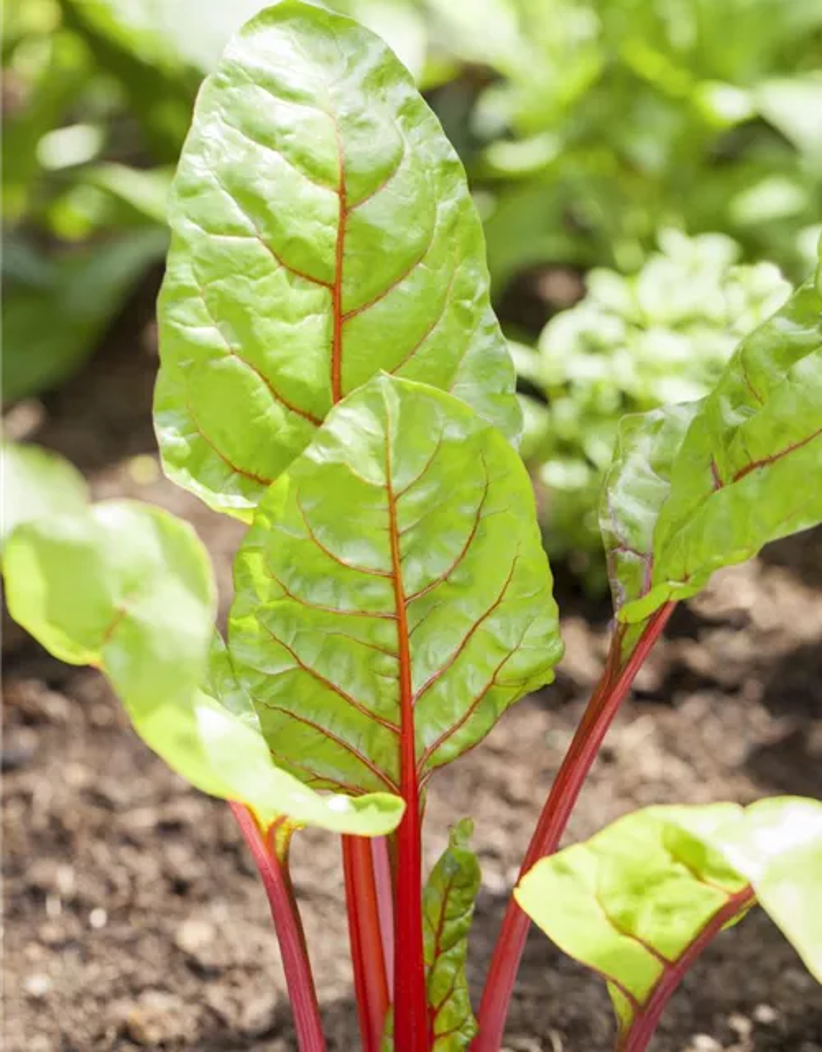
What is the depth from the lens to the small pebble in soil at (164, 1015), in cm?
117.8
